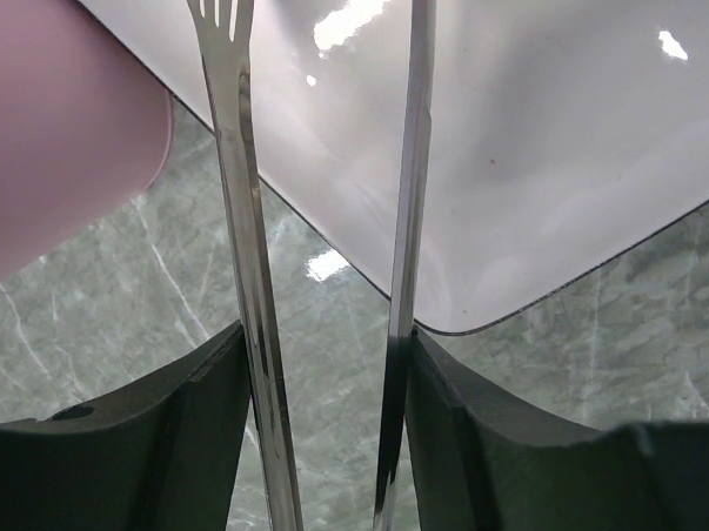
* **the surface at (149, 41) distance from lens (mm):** 159
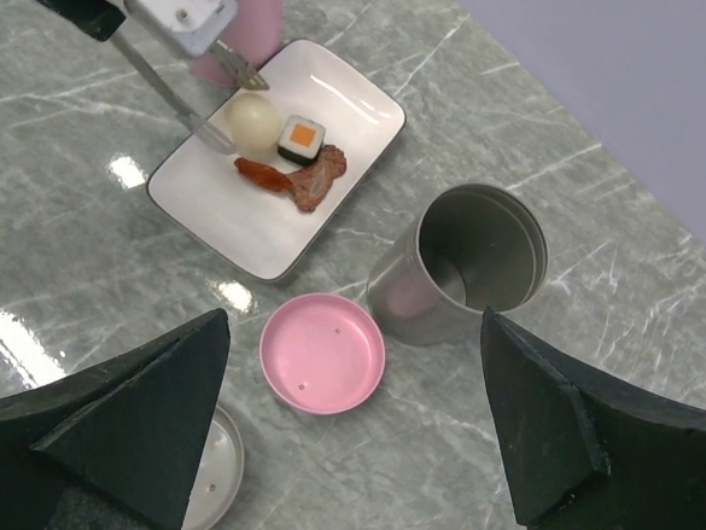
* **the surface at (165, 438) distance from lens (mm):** 106
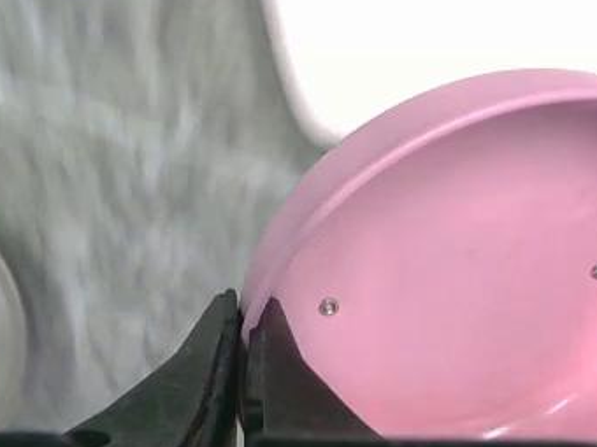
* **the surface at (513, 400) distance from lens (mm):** 176
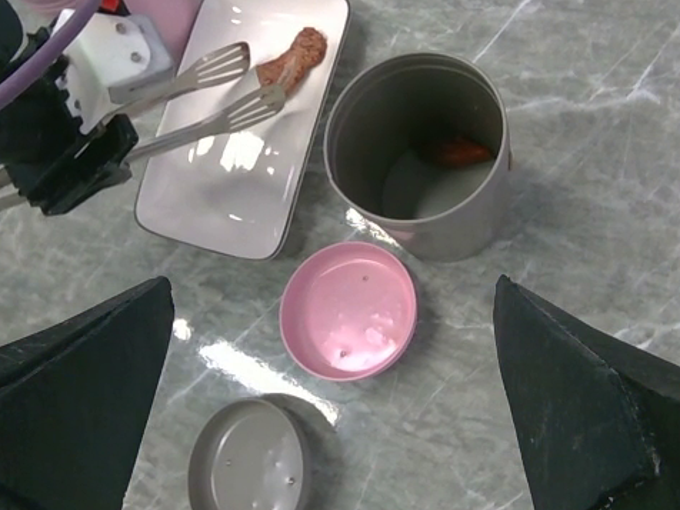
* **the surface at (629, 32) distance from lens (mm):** 436
